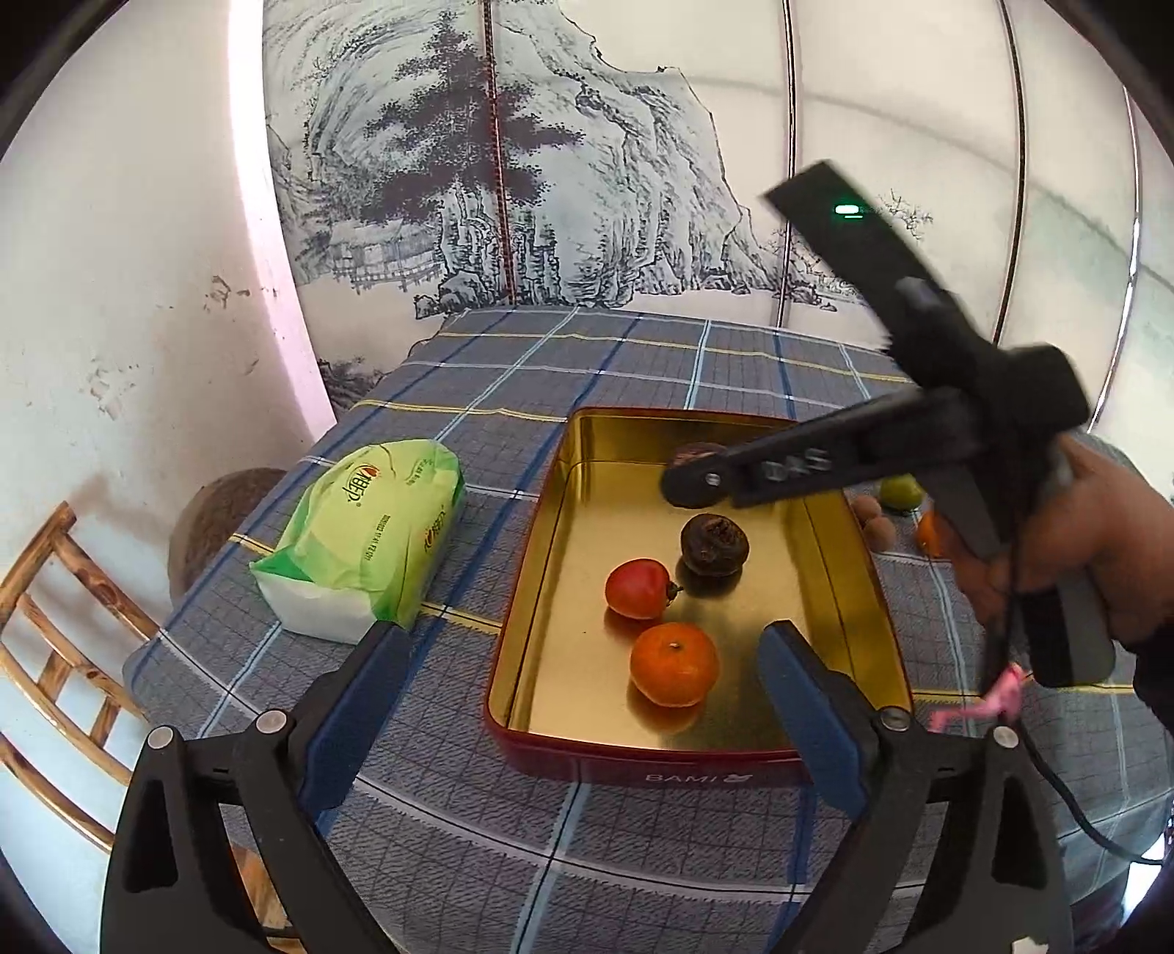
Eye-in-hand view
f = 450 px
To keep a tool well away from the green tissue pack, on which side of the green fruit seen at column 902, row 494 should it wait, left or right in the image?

right

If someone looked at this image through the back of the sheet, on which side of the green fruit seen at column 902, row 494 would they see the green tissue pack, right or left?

right

